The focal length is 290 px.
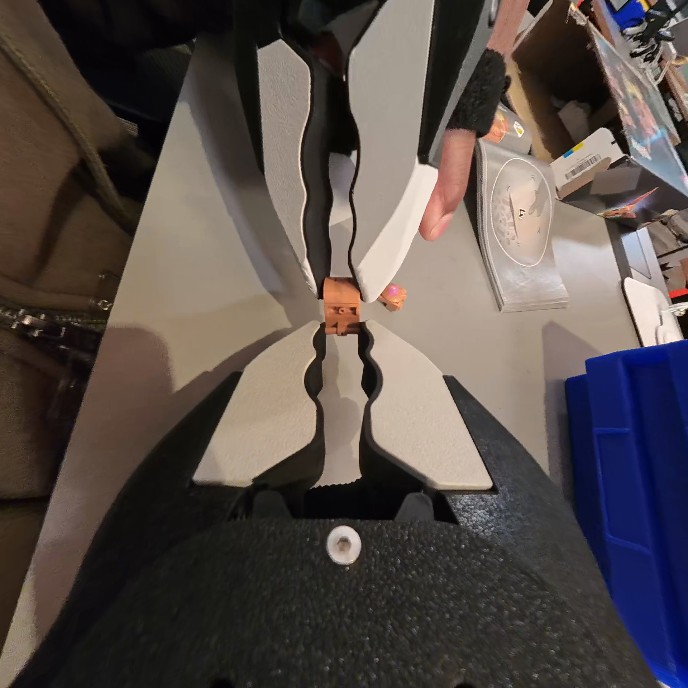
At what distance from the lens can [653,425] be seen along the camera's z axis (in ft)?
0.676

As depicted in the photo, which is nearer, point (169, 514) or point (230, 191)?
point (169, 514)

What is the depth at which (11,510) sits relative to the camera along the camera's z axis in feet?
0.346

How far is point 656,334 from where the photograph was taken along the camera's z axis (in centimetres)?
41.8

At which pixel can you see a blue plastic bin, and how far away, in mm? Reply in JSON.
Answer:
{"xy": [632, 465], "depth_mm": 203}

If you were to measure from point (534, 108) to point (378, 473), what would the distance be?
1.956 feet

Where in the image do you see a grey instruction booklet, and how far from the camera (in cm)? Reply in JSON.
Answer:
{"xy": [521, 223], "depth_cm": 29.8}

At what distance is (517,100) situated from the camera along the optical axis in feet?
1.340

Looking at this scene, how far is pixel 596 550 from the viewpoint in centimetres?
21.3

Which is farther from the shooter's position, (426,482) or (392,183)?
(392,183)

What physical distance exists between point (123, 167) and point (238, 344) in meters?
0.108

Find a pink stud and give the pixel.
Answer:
[392,292]

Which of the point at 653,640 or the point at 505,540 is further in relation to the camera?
the point at 653,640

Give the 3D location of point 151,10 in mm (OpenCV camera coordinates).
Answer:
(-109, -189, 164)

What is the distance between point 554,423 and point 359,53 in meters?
0.293

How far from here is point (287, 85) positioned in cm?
10.3

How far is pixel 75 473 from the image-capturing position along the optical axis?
107mm

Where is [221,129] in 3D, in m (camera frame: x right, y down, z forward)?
(-0.074, -0.129, 0.174)

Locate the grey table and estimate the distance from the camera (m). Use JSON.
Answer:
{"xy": [178, 260], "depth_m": 0.143}

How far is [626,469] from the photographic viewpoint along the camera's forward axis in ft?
0.674

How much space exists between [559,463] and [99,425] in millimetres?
314
